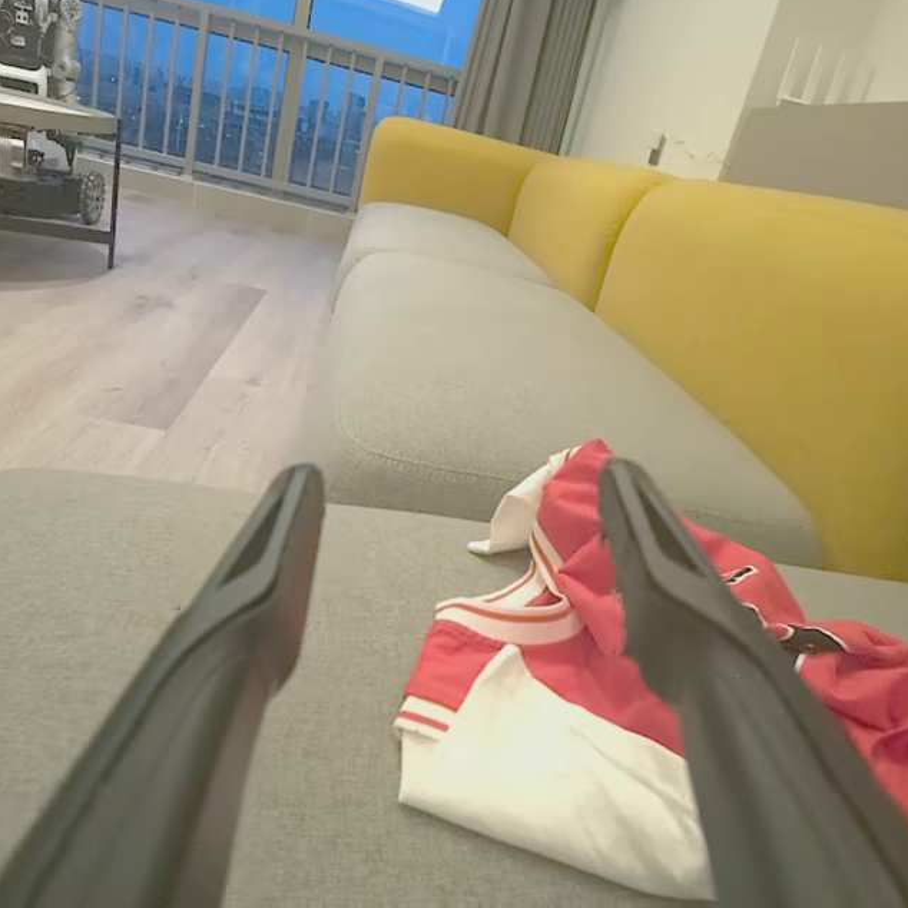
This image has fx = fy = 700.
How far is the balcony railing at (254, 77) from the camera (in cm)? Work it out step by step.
Physical span ≈ 75.6 cm
Edge pixels: (228, 180), (269, 21)
Span in the image = sqrt((269 - 228)^2 + (180 - 21)^2) = 164 px
Depth = focal length * physical span / span in the image = 700 * 75.6 / 164 = 322.7 cm
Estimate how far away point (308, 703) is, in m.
0.301
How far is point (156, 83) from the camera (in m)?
3.260
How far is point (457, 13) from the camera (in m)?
3.314
